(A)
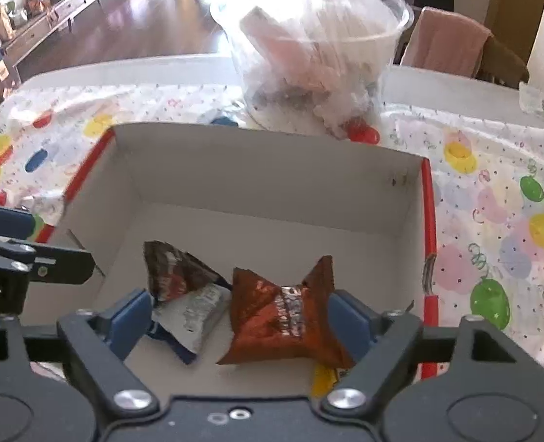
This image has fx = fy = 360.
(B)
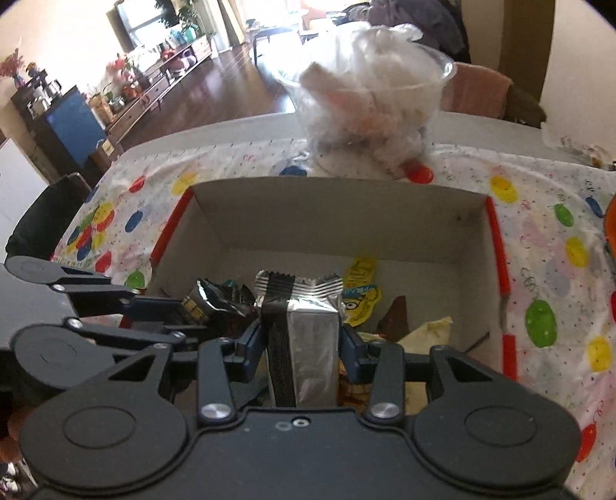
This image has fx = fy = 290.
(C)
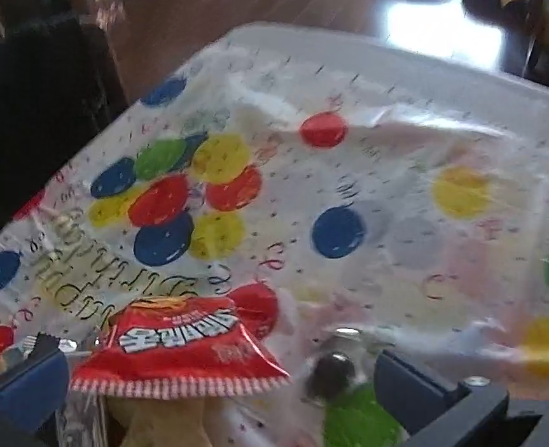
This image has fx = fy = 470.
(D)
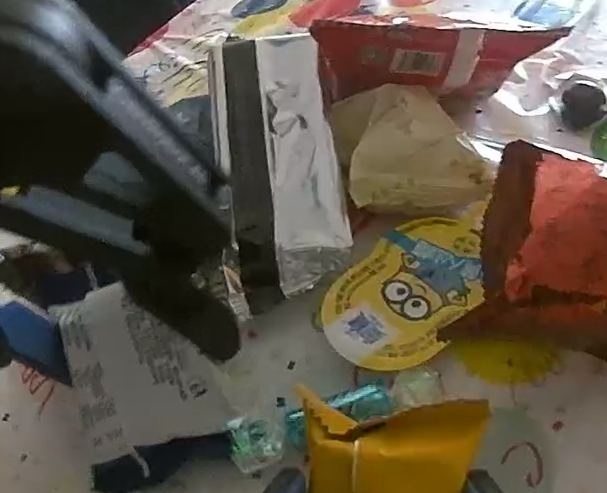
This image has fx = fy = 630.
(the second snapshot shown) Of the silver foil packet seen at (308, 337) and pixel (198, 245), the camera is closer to the silver foil packet seen at (308, 337).
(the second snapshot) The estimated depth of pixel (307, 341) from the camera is 128 mm.
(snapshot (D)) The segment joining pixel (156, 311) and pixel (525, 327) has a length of 110 mm.
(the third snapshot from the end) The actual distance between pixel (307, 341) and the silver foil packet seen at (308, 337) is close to 2 mm.
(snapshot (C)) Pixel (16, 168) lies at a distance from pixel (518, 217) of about 592 mm.
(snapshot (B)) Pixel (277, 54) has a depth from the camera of 2938 mm.
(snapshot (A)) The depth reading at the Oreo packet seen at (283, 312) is 248 mm.
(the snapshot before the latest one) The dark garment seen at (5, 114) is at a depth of 540 mm.
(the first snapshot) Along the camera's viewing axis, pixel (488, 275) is 310 mm out.
